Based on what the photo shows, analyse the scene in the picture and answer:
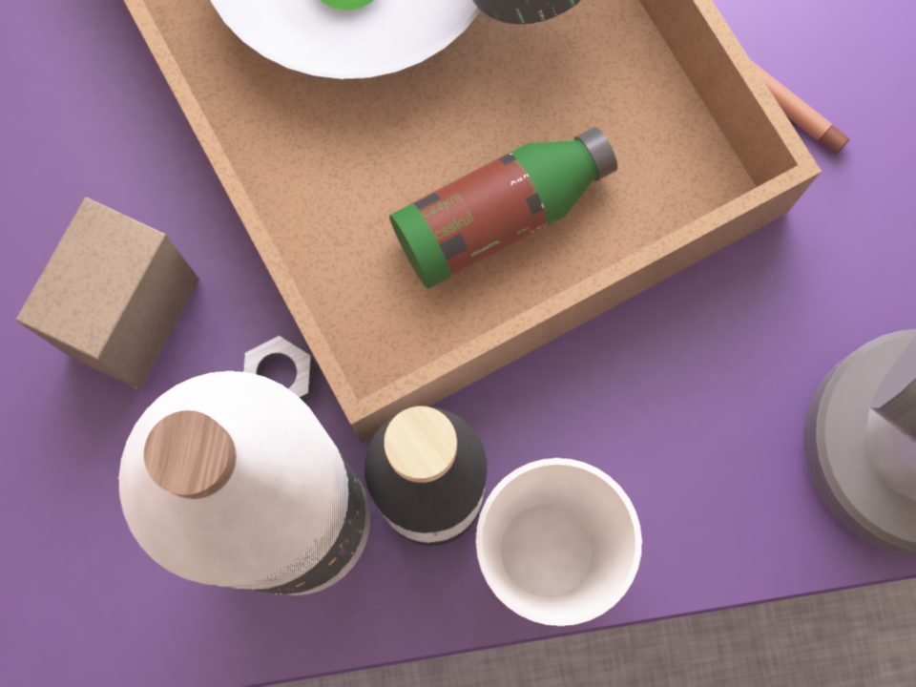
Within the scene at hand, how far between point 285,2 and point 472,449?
1.180 ft

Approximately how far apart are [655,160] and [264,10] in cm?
26.3

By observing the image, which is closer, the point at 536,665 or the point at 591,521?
the point at 591,521

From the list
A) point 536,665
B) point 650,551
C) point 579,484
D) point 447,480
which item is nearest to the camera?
point 447,480

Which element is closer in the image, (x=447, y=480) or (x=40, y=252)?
(x=447, y=480)

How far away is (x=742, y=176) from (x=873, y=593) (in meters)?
0.769

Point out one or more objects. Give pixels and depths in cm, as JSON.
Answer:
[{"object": "bottle", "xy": [242, 488], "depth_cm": 47.4}, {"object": "box", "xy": [110, 293], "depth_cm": 68.1}]

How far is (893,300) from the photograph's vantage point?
779 mm

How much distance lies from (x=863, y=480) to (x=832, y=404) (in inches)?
1.83

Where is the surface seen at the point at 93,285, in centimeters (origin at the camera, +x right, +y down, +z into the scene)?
(-19.6, -3.1, 68.2)

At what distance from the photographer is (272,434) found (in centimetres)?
49.4

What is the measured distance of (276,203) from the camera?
2.587ft

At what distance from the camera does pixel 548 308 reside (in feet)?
2.298

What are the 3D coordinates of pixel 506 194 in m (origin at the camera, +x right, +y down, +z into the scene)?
(0.028, -0.087, 0.738)

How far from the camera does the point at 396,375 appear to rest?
766 mm

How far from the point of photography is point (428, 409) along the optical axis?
0.531 metres

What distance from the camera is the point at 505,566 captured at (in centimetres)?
74.1

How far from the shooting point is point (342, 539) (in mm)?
617
